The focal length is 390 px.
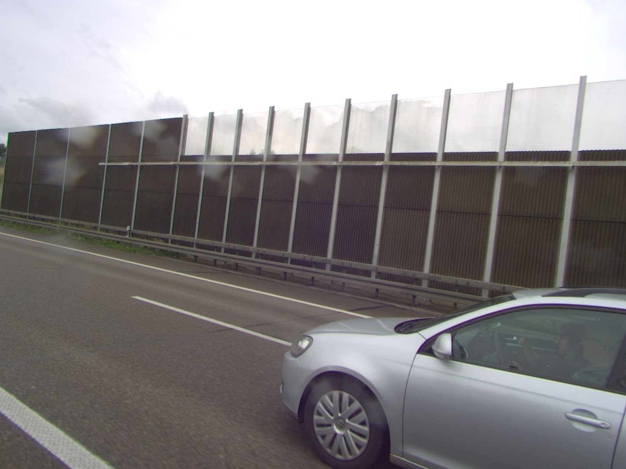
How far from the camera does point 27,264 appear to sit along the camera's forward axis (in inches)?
432

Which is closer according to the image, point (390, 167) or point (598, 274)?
point (598, 274)

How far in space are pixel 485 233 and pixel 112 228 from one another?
770 inches

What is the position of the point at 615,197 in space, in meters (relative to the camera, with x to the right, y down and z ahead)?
(8.52, -0.99, 10.68)

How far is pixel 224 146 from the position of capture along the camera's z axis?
64.1ft

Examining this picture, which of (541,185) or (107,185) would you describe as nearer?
(541,185)

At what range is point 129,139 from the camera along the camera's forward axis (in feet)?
77.6

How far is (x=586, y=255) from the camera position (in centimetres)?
1095

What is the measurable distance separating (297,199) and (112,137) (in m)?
14.9

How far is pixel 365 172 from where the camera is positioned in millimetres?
14960

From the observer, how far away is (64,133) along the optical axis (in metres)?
27.9

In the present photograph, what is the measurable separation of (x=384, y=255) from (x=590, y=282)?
6355 millimetres

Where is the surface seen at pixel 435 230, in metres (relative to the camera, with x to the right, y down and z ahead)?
(4.30, -0.14, 13.43)

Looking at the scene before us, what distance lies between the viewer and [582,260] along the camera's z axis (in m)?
11.0

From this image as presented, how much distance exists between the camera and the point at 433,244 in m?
13.4

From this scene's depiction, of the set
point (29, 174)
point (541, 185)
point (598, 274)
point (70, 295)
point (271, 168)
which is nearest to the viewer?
point (70, 295)

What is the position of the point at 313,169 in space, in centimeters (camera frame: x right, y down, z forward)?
(5, -260, 1625)

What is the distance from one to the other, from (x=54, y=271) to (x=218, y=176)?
10117mm

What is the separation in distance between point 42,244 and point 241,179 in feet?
31.2

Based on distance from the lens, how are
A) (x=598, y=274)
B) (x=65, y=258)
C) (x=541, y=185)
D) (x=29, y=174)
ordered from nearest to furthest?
1. (x=598, y=274)
2. (x=541, y=185)
3. (x=65, y=258)
4. (x=29, y=174)

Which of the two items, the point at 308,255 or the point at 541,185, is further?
the point at 308,255

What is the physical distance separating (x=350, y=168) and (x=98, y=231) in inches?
626

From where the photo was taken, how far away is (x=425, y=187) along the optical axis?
13.6 meters
